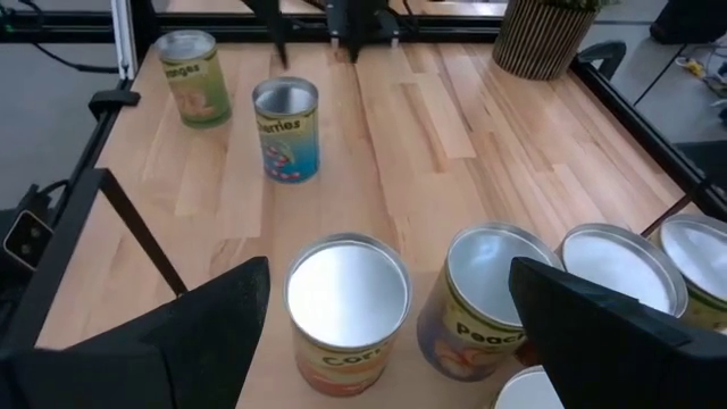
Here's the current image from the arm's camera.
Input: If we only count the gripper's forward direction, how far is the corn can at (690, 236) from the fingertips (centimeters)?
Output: 12 cm
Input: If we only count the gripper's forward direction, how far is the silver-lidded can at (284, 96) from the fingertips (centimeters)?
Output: 30 cm
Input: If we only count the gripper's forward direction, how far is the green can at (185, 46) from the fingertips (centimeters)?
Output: 37 cm
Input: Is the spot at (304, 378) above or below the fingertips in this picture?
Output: below
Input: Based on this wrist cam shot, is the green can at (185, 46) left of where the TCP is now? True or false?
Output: true
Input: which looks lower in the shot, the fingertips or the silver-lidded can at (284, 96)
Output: the fingertips
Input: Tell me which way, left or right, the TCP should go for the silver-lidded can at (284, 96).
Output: left
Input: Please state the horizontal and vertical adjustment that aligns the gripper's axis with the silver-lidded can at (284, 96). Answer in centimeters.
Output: 9 cm to the left, then 3 cm up
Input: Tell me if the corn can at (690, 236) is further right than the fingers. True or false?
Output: true
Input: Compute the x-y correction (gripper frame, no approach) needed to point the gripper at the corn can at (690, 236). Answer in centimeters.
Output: 20 cm to the right, then 4 cm down
